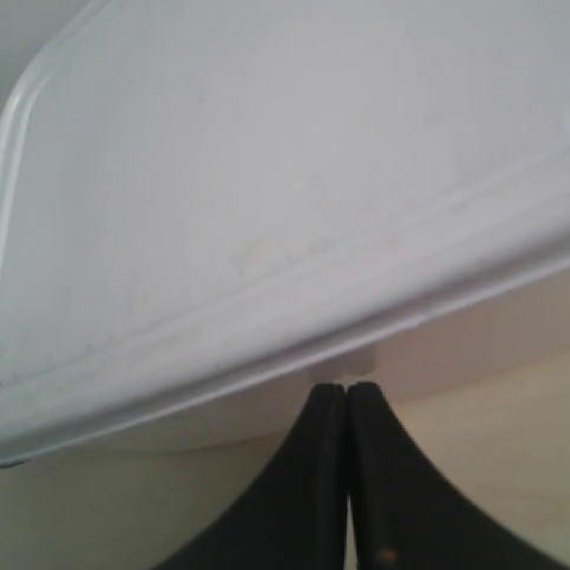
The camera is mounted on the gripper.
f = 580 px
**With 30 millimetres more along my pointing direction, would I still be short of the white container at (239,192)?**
No.

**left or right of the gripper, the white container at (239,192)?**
Left.

